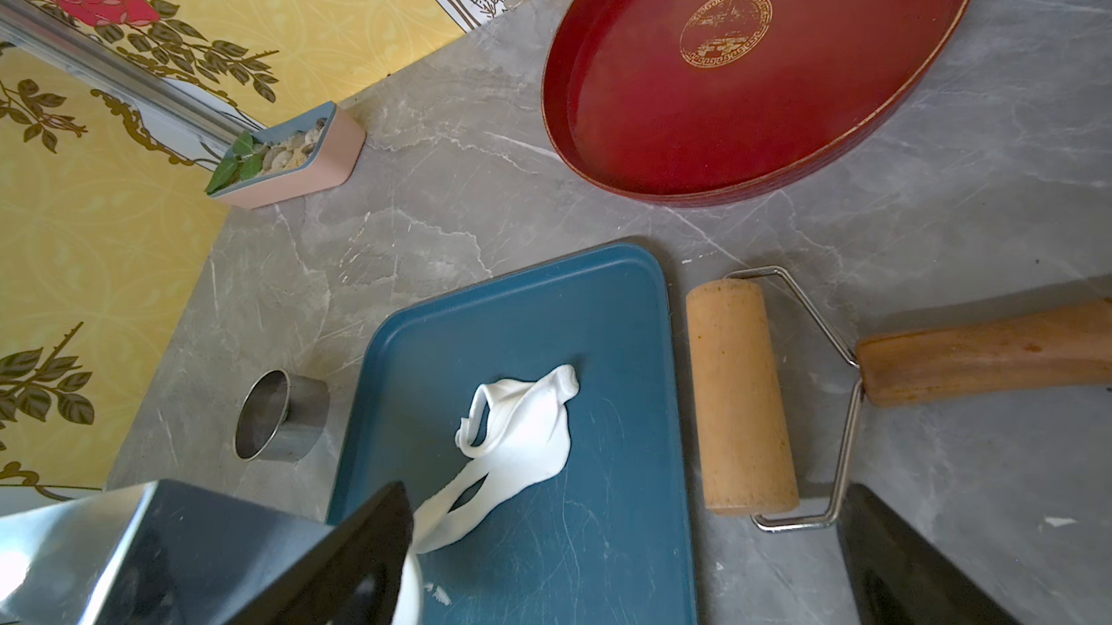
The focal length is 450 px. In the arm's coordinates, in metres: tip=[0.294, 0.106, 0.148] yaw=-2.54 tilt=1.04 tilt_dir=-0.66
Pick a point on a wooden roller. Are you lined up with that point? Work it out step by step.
Wooden roller: at (1036, 342)
Spot straight below the gripper: (740, 513)
Gap right in the picture ~ 0.112 m
Gap up in the picture ~ 0.053 m
Picture right, in the arm's axes = (cos(yaw), sin(yaw)) = (cos(-2.54), sin(-2.54)) = (-0.824, -0.566)
Picture up, in the arm's axes = (-sin(yaw), cos(yaw)) = (0.566, -0.824)
Move = gap right * picture right + gap up * picture up = 0.112 * (-0.824, -0.566) + 0.053 * (0.566, -0.824) = (-0.062, -0.107) m
New position = tip + move = (0.294, 0.106) + (-0.062, -0.107) = (0.232, -0.001) m
Distance to move = sqrt((-0.062)**2 + (-0.107)**2) = 0.124 m
Lined up (within 0.02 m)? 0.124 >= 0.02, so no
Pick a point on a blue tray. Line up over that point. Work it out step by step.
Blue tray: at (570, 568)
Spot straight below the gripper: (740, 513)
Gap right in the picture ~ -0.100 m
Gap up in the picture ~ -0.024 m
Picture right, in the arm's axes = (cos(yaw), sin(yaw)) = (cos(-2.54), sin(-2.54)) = (-0.824, -0.566)
Picture up, in the arm's axes = (-sin(yaw), cos(yaw)) = (0.566, -0.824)
Move = gap right * picture right + gap up * picture up = -0.100 * (-0.824, -0.566) + (-0.024) * (0.566, -0.824) = (0.069, 0.076) m
New position = tip + move = (0.294, 0.106) + (0.069, 0.076) = (0.363, 0.182) m
Distance to move = sqrt(0.069**2 + 0.076**2) = 0.103 m
Lined up before moving (within 0.02 m)? 0.103 >= 0.02, so no
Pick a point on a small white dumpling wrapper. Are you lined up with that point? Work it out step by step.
Small white dumpling wrapper: at (521, 455)
Spot straight below the gripper: (740, 513)
Gap right in the picture ~ -0.134 m
Gap up in the picture ~ 0.028 m
Picture right, in the arm's axes = (cos(yaw), sin(yaw)) = (cos(-2.54), sin(-2.54)) = (-0.824, -0.566)
Picture up, in the arm's axes = (-sin(yaw), cos(yaw)) = (0.566, -0.824)
Move = gap right * picture right + gap up * picture up = -0.134 * (-0.824, -0.566) + 0.028 * (0.566, -0.824) = (0.126, 0.053) m
New position = tip + move = (0.294, 0.106) + (0.126, 0.053) = (0.420, 0.159) m
Distance to move = sqrt(0.126**2 + 0.053**2) = 0.137 m
Lined up (within 0.02 m)? 0.137 >= 0.02, so no
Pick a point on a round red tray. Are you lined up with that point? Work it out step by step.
Round red tray: at (763, 18)
Spot straight below the gripper: (740, 513)
Gap right in the picture ~ 0.045 m
Gap up in the picture ~ 0.294 m
Picture right, in the arm's axes = (cos(yaw), sin(yaw)) = (cos(-2.54), sin(-2.54)) = (-0.824, -0.566)
Picture up, in the arm's axes = (-sin(yaw), cos(yaw)) = (0.566, -0.824)
Move = gap right * picture right + gap up * picture up = 0.045 * (-0.824, -0.566) + 0.294 * (0.566, -0.824) = (0.129, -0.268) m
New position = tip + move = (0.294, 0.106) + (0.129, -0.268) = (0.423, -0.162) m
Distance to move = sqrt(0.129**2 + (-0.268)**2) = 0.297 m
Lined up (within 0.02 m)? 0.297 >= 0.02, so no
